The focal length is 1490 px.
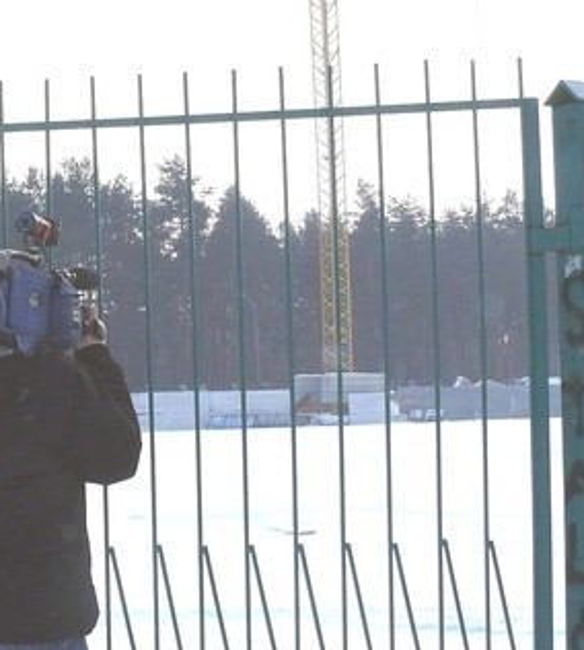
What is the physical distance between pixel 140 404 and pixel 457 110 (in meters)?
27.5

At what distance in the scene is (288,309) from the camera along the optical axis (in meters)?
3.76

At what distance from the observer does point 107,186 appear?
27.3 meters

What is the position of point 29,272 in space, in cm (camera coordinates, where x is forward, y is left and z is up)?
(344, 61, 12)

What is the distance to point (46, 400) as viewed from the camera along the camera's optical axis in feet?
11.5

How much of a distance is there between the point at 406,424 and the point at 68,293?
42.1 m

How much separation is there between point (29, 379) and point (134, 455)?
12.3 inches

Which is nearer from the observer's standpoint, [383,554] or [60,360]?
[60,360]

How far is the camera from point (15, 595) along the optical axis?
3.46 m

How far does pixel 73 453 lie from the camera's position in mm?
3556

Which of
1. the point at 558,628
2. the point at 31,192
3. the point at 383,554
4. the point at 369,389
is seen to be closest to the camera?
the point at 558,628

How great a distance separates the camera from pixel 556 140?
4.08 metres

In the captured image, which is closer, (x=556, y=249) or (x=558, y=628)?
(x=556, y=249)

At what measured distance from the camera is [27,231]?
11.9ft

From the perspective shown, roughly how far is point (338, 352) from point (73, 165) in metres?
18.9

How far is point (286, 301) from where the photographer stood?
3818 mm

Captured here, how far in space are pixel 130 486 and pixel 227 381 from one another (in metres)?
26.2

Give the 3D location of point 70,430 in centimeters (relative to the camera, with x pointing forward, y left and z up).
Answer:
(354, 53, -25)

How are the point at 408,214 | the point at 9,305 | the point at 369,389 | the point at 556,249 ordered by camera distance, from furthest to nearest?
the point at 408,214 → the point at 369,389 → the point at 556,249 → the point at 9,305

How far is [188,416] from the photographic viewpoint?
132 ft

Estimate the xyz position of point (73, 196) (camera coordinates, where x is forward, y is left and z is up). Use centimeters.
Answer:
(3208, 472, 277)

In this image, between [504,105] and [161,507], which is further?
[161,507]

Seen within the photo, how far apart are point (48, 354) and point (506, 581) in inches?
388
